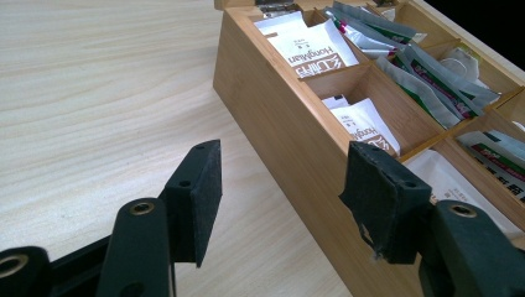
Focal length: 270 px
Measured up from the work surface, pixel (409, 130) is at six centimetres.
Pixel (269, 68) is seven centimetres above the work surface.
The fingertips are eight centimetres off the work surface.
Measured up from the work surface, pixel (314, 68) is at six centimetres.
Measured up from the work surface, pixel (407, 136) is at five centimetres.
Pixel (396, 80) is seven centimetres above the work surface.
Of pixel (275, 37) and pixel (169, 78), pixel (169, 78) is lower.
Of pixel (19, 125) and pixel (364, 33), pixel (364, 33) is higher.
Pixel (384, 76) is seven centimetres above the work surface.
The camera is seventeen centimetres above the work surface.
